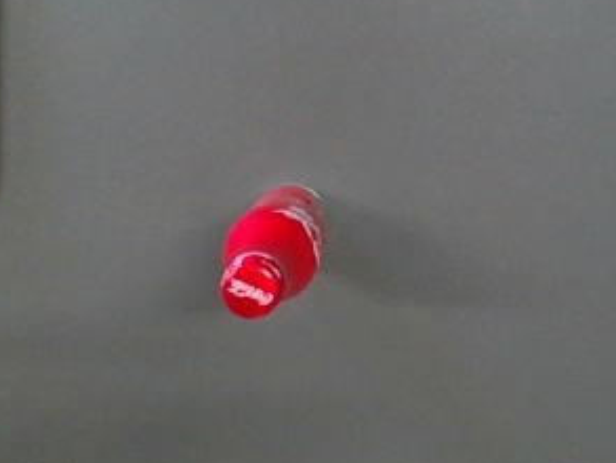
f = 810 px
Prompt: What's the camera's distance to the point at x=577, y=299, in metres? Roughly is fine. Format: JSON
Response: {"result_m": 0.54}

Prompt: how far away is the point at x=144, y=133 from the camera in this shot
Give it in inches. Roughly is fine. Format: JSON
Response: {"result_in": 21}

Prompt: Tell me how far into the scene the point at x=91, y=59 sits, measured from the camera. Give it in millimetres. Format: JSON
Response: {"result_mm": 532}

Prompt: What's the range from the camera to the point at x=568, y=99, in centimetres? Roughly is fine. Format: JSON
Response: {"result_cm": 52}

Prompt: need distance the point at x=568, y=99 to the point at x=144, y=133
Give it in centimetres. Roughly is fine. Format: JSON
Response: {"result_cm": 28}

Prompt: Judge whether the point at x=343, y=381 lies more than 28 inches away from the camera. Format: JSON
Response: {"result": false}

